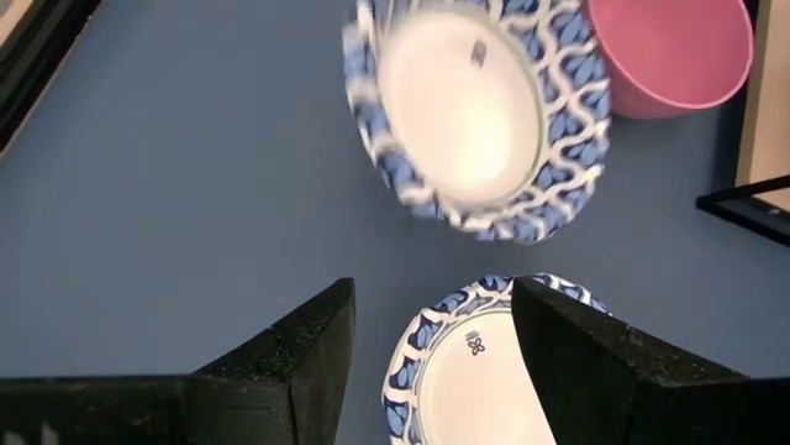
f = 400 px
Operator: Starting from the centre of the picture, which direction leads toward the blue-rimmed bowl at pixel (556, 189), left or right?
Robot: right
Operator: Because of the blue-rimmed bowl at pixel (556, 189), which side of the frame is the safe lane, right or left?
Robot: left
